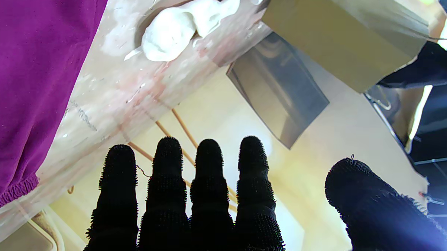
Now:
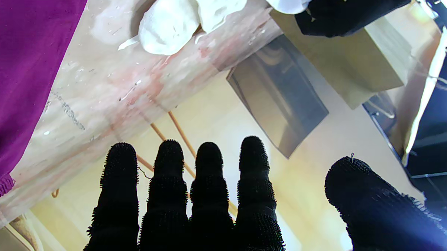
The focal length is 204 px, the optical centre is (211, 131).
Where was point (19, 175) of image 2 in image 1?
[42, 174]
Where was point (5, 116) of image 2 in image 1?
[34, 124]
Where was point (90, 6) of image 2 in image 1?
[101, 29]
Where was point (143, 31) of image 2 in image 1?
[146, 43]
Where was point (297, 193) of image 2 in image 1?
[299, 182]
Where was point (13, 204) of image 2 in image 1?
[35, 201]
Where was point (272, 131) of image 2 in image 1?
[273, 123]
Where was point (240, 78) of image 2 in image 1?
[239, 72]
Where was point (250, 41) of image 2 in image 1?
[247, 36]
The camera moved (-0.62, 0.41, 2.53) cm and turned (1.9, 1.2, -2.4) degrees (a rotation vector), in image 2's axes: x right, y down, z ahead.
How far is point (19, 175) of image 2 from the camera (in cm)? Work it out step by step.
Same point in image 1: (42, 174)
Lens distortion: small
Corrected for the turn = (42, 174) rotated by (-1.9, -1.2, 2.4) degrees = (32, 175)
Disparity in x = 32 - 19 = 13 px
Pixels from centre = 32 - 211 = -179 px
Depth = (focal length × move right - pixels from centre × move ahead) / disparity = (204 × (-0.62) - (-179) × 2.53) / 13 = (-126.48 - (-452.87)) / 13 = 326.39 / 13 = 25.1 cm
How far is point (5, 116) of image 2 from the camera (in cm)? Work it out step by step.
Same point in image 1: (34, 124)
Lens distortion: small
Corrected for the turn = (34, 124) rotated by (-1.9, -1.2, 2.4) degrees = (27, 123)
Disparity in x = 27 - 5 = 22 px
Pixels from centre = 27 - 211 = -184 px
Depth = (focal length × move right - pixels from centre × move ahead) / disparity = (204 × (-0.62) - (-184) × 2.53) / 22 = (-126.48 - (-465.52)) / 22 = 339.04 / 22 = 15.4 cm
